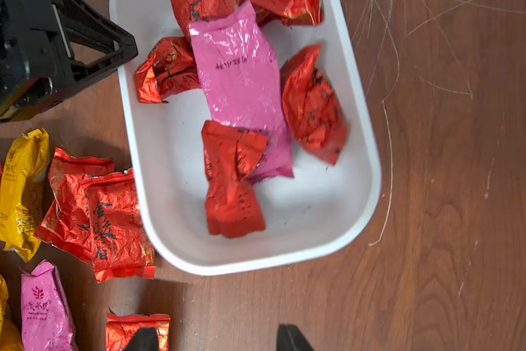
### Could the fingertips reach the red tea bag at 315,116 by traveling at most 0.07 m in a straight line?
No.

### From the camera's view, does the gripper sit left or right of the shallow white plastic tub at 317,208?
Left.

### Down or up in the picture: which way must the red tea bag at 315,116 go to end up at the shallow white plastic tub at 317,208?
Down.

